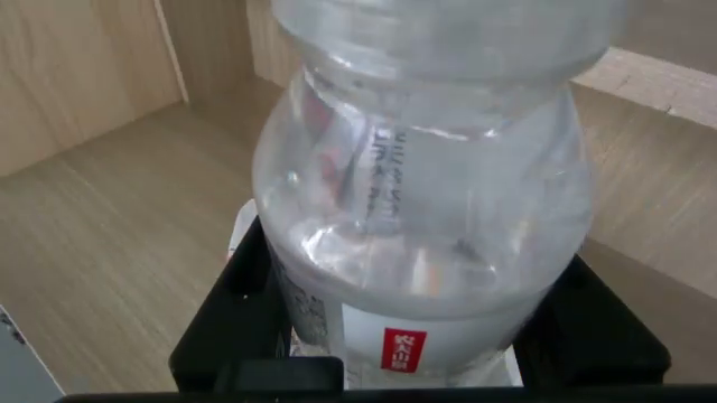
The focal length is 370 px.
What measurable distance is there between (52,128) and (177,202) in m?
0.201

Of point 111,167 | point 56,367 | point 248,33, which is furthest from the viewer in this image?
point 248,33

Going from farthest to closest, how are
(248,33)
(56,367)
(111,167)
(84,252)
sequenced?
(248,33) → (111,167) → (84,252) → (56,367)

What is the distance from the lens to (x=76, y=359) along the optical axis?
1.044ft

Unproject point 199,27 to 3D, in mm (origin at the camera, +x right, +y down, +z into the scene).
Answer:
(-240, -263, 557)

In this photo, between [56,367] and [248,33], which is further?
[248,33]

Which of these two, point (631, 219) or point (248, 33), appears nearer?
point (631, 219)

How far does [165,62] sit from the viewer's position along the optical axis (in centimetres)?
55.3

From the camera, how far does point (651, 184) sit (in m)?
0.373

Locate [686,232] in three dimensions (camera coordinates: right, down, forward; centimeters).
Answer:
(34.2, 3.5, 37.7)

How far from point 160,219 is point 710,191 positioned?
1.896 ft

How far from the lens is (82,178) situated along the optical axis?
473 mm

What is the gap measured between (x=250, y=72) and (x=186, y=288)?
1.411 ft

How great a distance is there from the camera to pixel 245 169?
1.663ft

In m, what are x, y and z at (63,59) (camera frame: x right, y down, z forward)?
(-0.364, -0.173, 0.451)

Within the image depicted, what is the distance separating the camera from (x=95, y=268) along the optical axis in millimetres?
383

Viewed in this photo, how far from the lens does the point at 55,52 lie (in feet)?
1.448

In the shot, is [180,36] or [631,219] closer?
[631,219]

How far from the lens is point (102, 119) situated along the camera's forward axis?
0.518 metres

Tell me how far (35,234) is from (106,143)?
0.552ft

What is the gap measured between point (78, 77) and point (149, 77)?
0.298 ft

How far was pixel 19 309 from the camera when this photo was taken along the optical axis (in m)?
0.345

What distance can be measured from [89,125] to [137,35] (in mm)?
144
